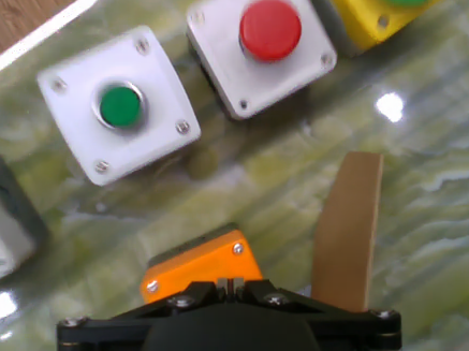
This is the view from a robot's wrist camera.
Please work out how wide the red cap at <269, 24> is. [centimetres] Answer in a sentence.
A grasp on the red cap at <269, 24> requires a jaw opening of about 3.7 centimetres.
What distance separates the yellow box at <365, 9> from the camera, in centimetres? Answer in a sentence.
From the lens, the yellow box at <365, 9> is about 32.0 centimetres away.
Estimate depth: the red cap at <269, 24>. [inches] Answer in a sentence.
From the lens, the red cap at <269, 24> is about 11.3 inches away.
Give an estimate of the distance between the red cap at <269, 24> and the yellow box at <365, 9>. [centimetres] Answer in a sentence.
In the real scene, the red cap at <269, 24> and the yellow box at <365, 9> are separated by 7.5 centimetres, point to point.
